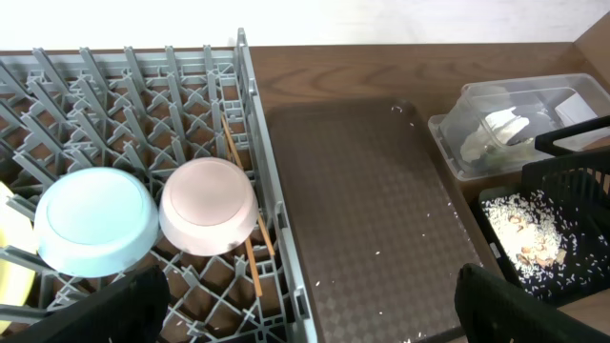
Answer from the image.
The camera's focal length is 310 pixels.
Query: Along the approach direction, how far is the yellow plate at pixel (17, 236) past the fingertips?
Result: 20.2 cm
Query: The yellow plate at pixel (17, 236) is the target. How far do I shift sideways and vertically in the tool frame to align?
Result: left by 32.2 cm / down by 14.3 cm
